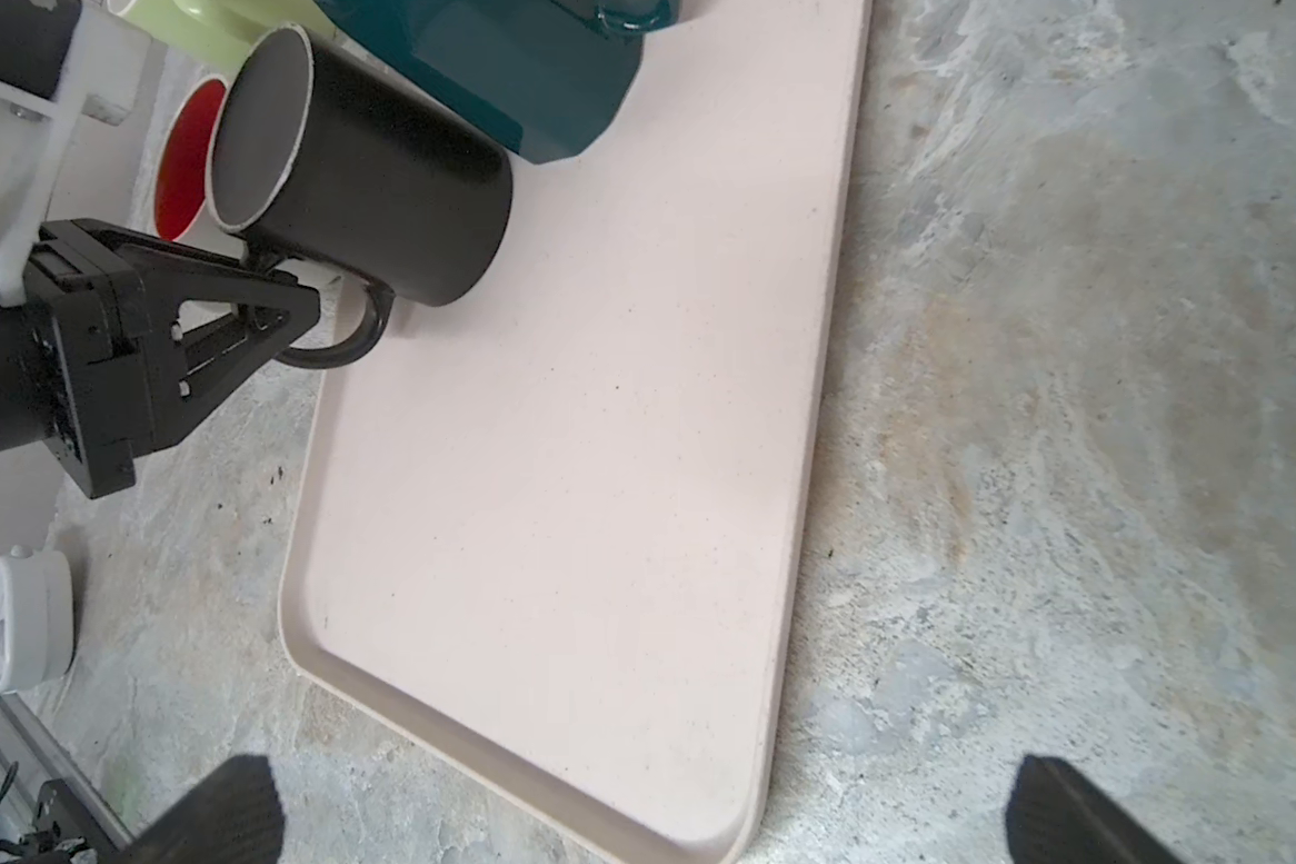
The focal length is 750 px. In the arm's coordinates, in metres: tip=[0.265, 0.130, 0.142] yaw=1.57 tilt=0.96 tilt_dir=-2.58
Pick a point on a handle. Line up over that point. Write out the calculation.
Handle: at (376, 328)
Spot straight below the gripper: (952, 699)
Gap right in the image ≈ -0.233 m
Gap up in the image ≈ 0.135 m
Image right, in the arm's axes = (cos(yaw), sin(yaw)) = (cos(1.57), sin(1.57)) = (0.001, 1.000)
Image up, in the arm's axes = (-sin(yaw), cos(yaw)) = (-1.000, 0.001)
Move = gap right × image right + gap up × image up = -0.233 × (0.001, 1.000) + 0.135 × (-1.000, 0.001) = (-0.135, -0.233) m
Target = tip + move = (0.265, 0.130) + (-0.135, -0.233) = (0.130, -0.103) m
Distance to move = √((-0.135)² + (-0.233)²) = 0.269 m
Lined up to begin with (within 0.02 m)? 0.269 ≥ 0.02, so no
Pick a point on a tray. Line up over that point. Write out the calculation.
Tray: at (590, 523)
Spot straight below the gripper: (952, 699)
Gap right in the image ≈ -0.124 m
Gap up in the image ≈ 0.049 m
Image right, in the arm's axes = (cos(yaw), sin(yaw)) = (cos(1.57), sin(1.57)) = (0.001, 1.000)
Image up, in the arm's axes = (-sin(yaw), cos(yaw)) = (-1.000, 0.001)
Move = gap right × image right + gap up × image up = -0.124 × (0.001, 1.000) + 0.049 × (-1.000, 0.001) = (-0.049, -0.124) m
Target = tip + move = (0.265, 0.130) + (-0.049, -0.124) = (0.216, 0.006) m
Distance to move = √((-0.049)² + (-0.124)²) = 0.133 m
Lined up to begin with (within 0.02 m)? 0.133 ≥ 0.02, so no
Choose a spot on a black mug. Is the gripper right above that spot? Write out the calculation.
Black mug: at (371, 187)
Spot straight below the gripper: (952, 699)
Gap right in the image ≈ -0.182 m
Gap up in the image ≈ 0.168 m
Image right, in the arm's axes = (cos(yaw), sin(yaw)) = (cos(1.57), sin(1.57)) = (0.001, 1.000)
Image up, in the arm's axes = (-sin(yaw), cos(yaw)) = (-1.000, 0.001)
Move = gap right × image right + gap up × image up = -0.182 × (0.001, 1.000) + 0.168 × (-1.000, 0.001) = (-0.168, -0.182) m
Target = tip + move = (0.265, 0.130) + (-0.168, -0.182) = (0.097, -0.052) m
Distance to move = √((-0.168)² + (-0.182)²) = 0.248 m
Lined up (within 0.02 m)? 0.248 ≥ 0.02, so no
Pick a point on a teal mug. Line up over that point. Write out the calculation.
Teal mug: at (464, 11)
Spot straight below the gripper: (952, 699)
Gap right in the image ≈ -0.116 m
Gap up in the image ≈ 0.204 m
Image right, in the arm's axes = (cos(yaw), sin(yaw)) = (cos(1.57), sin(1.57)) = (0.001, 1.000)
Image up, in the arm's axes = (-sin(yaw), cos(yaw)) = (-1.000, 0.001)
Move = gap right × image right + gap up × image up = -0.116 × (0.001, 1.000) + 0.204 × (-1.000, 0.001) = (-0.204, -0.116) m
Target = tip + move = (0.265, 0.130) + (-0.204, -0.116) = (0.061, 0.014) m
Distance to move = √((-0.204)² + (-0.116)²) = 0.235 m
Lined up to begin with (within 0.02 m)? 0.235 ≥ 0.02, so no
